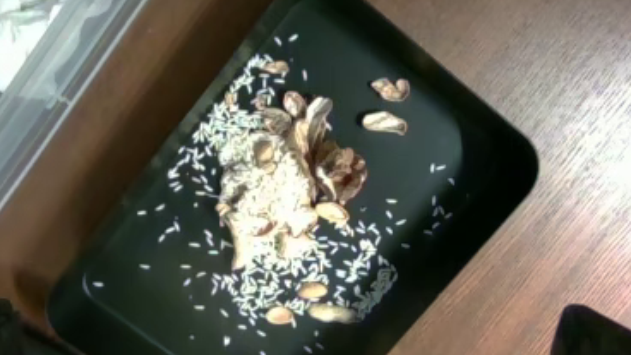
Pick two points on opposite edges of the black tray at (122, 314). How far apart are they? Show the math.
Physical size ≈ 19.7 cm
Edges: (171, 135), (408, 325)
Size in pixels = √((408 − 171)² + (325 − 135)²) = 304 px
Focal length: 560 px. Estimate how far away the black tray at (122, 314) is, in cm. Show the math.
Depth = focal length × physical size / size in pixels = 560 × 19.7 / 304 = 36.3 cm
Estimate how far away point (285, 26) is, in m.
0.349
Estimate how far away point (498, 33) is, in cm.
35.6
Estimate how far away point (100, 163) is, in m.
0.364
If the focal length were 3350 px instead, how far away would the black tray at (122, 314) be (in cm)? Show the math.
Depth = focal length × physical size / size in pixels = 3350 × 19.7 / 304 = 217.1 cm
